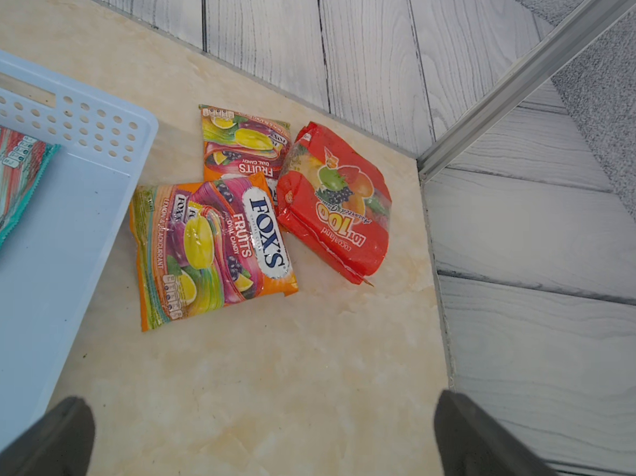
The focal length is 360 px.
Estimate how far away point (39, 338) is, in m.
0.281
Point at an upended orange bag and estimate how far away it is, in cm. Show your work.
Position in the image: (332, 191)
Edges: (285, 161), (388, 244)
Size in pixels = √((388 - 285)² + (244 - 161)²) = 132 px
True size ≈ 14.7 cm
Depth = focal length · true size / size in pixels = 360 · 14.7 / 132 = 40.1 cm
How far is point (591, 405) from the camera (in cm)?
34.4
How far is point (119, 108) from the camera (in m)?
0.328
